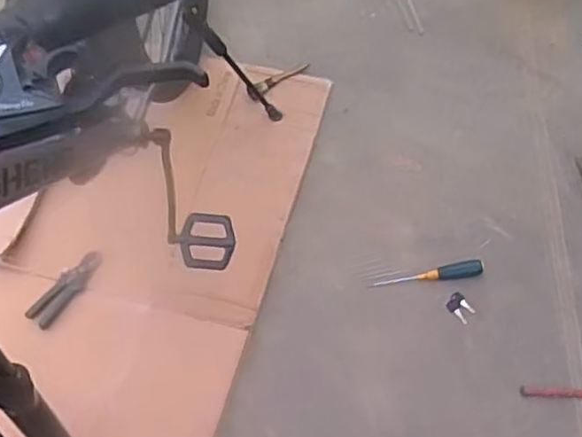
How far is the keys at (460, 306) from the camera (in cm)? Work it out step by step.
Opposite edges: (451, 294), (474, 314)
Actual size across the line of sight ≈ 5.8 cm
Apparent size = √((474 − 451)² + (314 − 294)²) = 30 px
Focal length ≈ 630 px
Depth = focal length × actual size / apparent size = 630 × 5.8 / 30 = 121.8 cm
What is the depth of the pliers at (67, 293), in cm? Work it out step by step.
Opposite edges: (99, 252), (34, 322)
Actual size across the line of sight ≈ 18.3 cm
Apparent size = √((99 − 34)² + (322 − 252)²) = 96 px
Depth = focal length × actual size / apparent size = 630 × 18.3 / 96 = 120.1 cm
